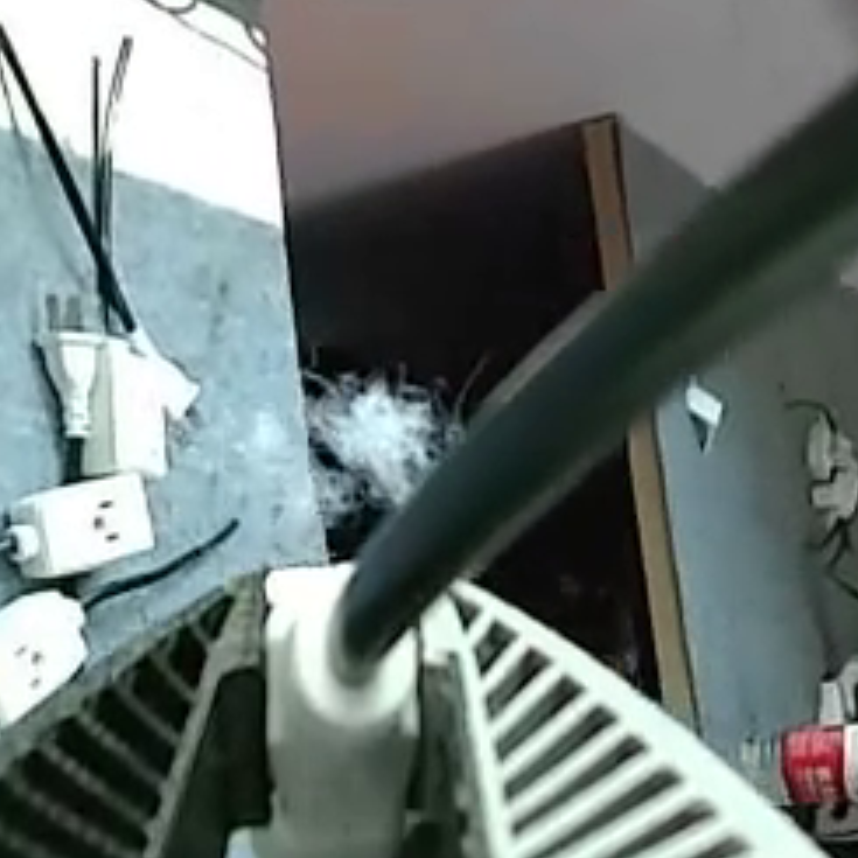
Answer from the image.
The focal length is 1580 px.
The vector from the outlet socket at 82,527 to the plug at 327,772 has a length of 42.4 cm.
A grasp on the outlet socket at 82,527 requires a jaw opening of about 3.1 cm.
The depth of the outlet socket at 82,527 is 53.6 cm.
